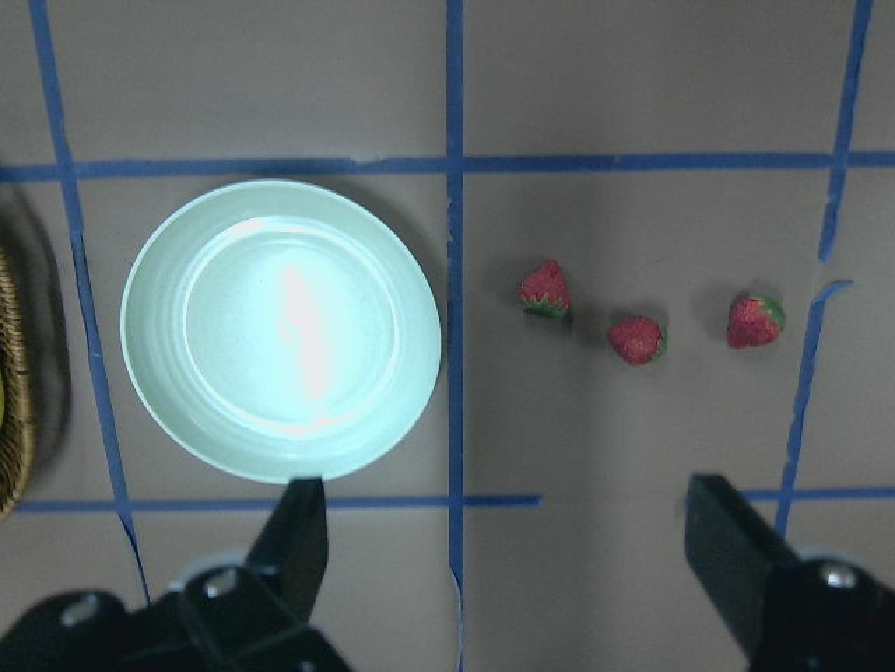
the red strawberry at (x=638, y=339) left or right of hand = right
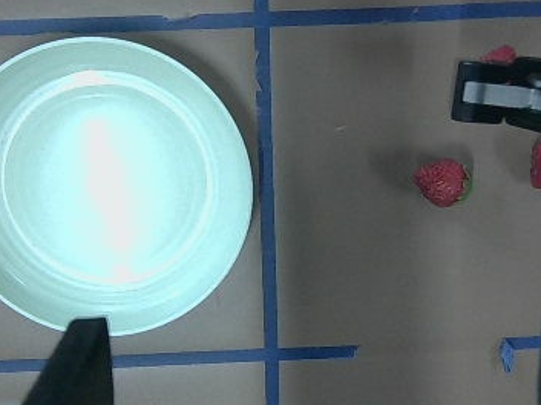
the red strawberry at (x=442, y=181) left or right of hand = right
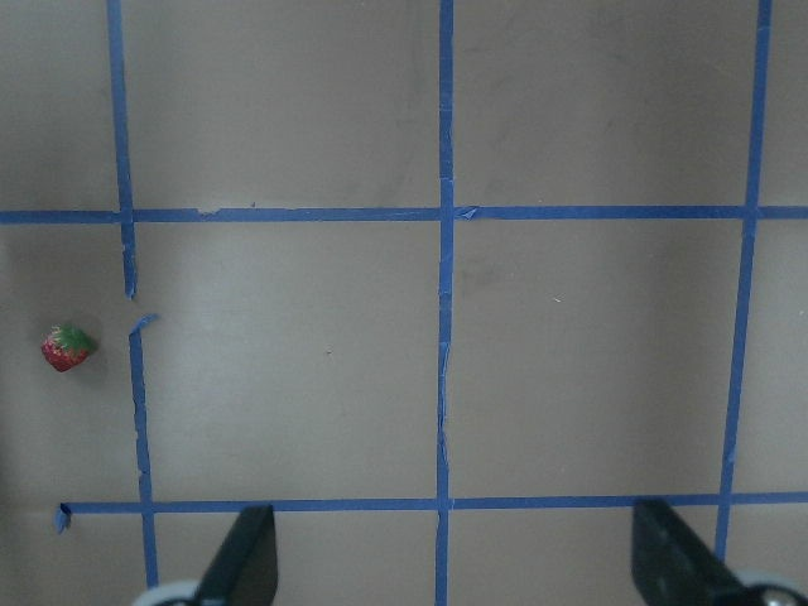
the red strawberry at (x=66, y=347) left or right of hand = left
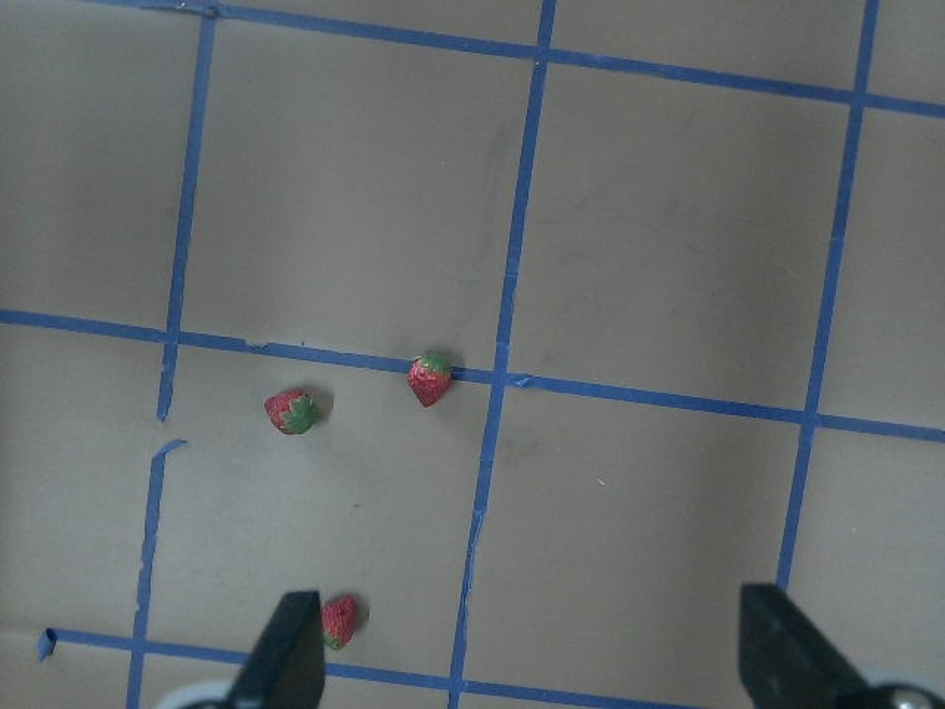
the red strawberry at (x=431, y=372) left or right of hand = left
